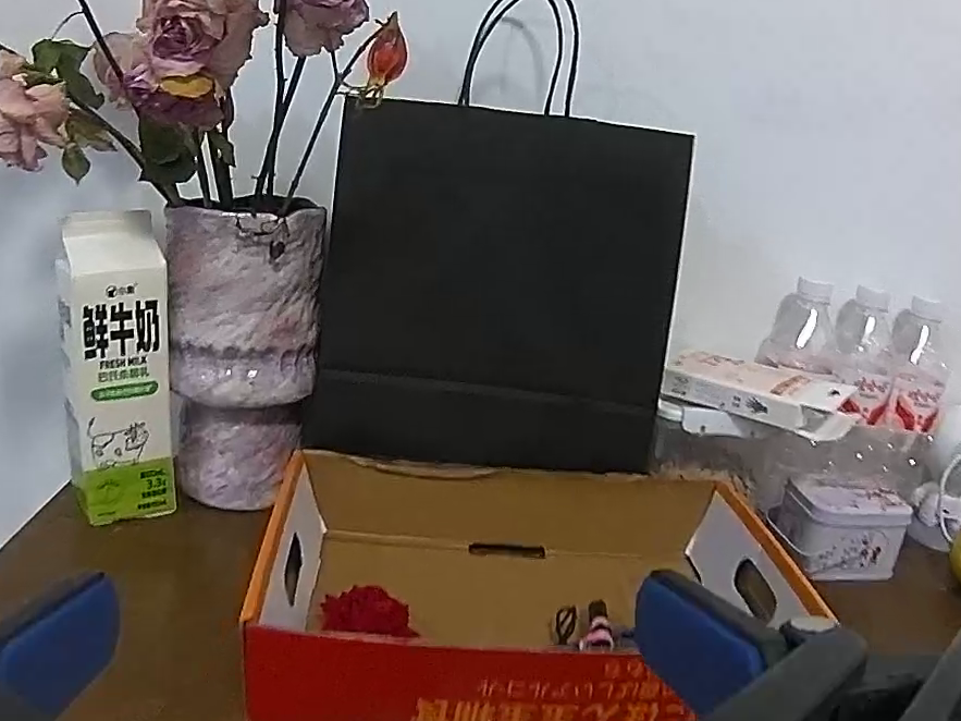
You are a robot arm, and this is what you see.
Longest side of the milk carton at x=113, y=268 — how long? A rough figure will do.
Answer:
Approximately 23 centimetres.
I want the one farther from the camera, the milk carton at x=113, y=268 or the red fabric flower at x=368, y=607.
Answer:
The milk carton.
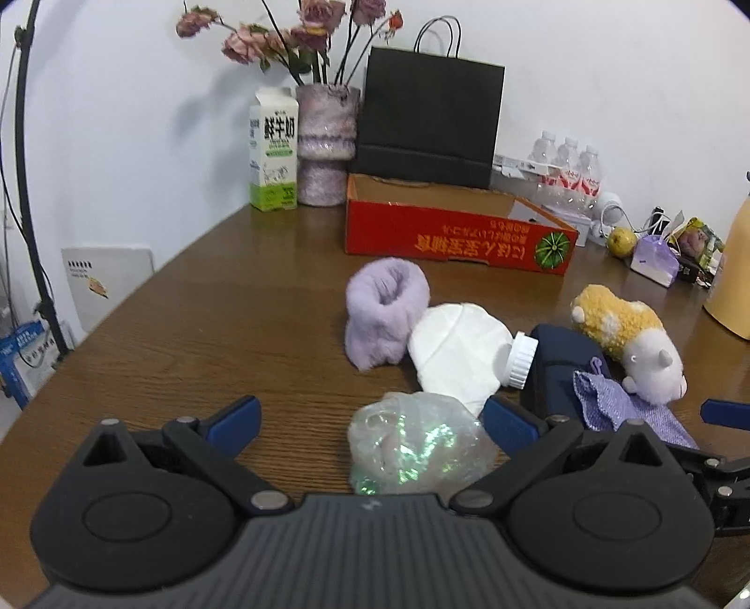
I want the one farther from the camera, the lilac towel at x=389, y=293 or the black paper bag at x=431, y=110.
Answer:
The black paper bag.
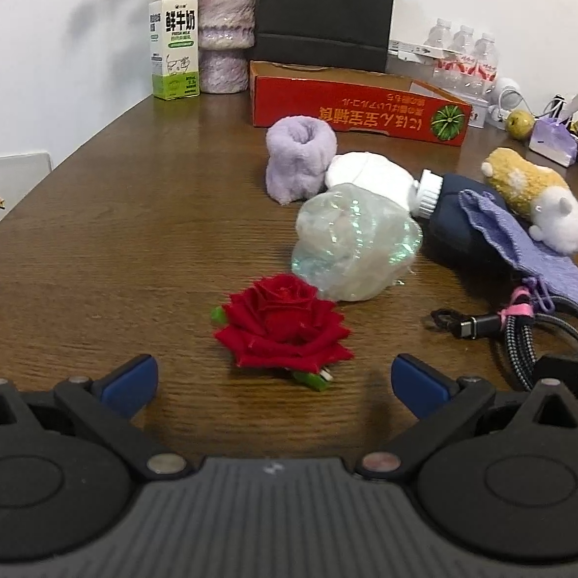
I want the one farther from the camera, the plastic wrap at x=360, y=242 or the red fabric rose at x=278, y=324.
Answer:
The plastic wrap.
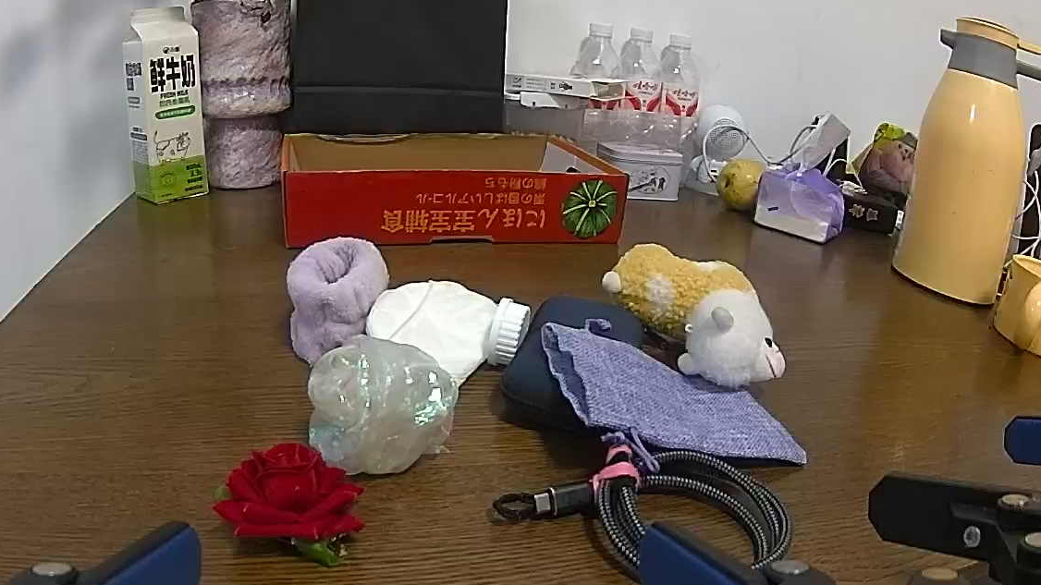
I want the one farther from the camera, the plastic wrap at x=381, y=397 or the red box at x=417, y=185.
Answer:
The red box.
